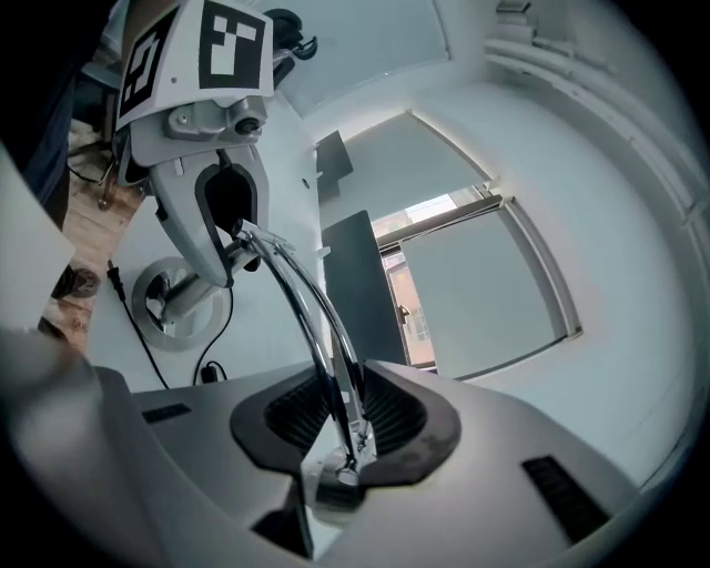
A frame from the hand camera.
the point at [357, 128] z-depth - 1.335m
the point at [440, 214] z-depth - 0.828m
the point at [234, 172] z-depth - 0.105m
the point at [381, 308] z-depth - 0.532m
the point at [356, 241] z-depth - 0.660m
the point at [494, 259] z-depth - 0.647m
